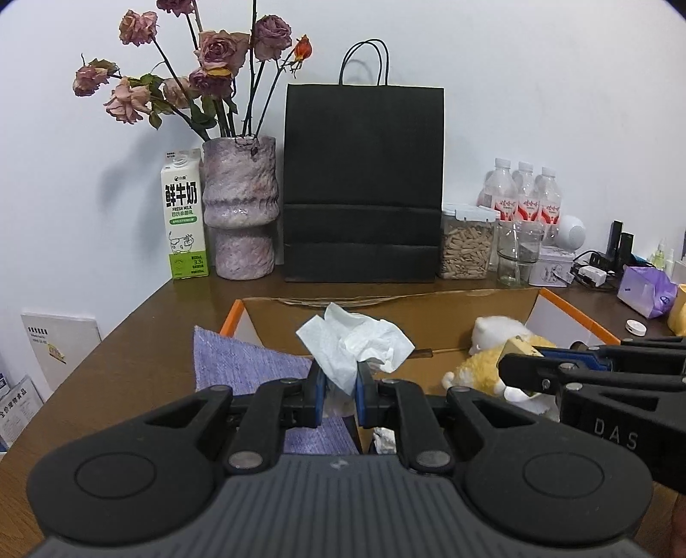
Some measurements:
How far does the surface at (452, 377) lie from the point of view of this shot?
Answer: About 244 mm
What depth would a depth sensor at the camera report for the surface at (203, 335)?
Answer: About 196 mm
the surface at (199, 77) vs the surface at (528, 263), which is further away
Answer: The surface at (528, 263)
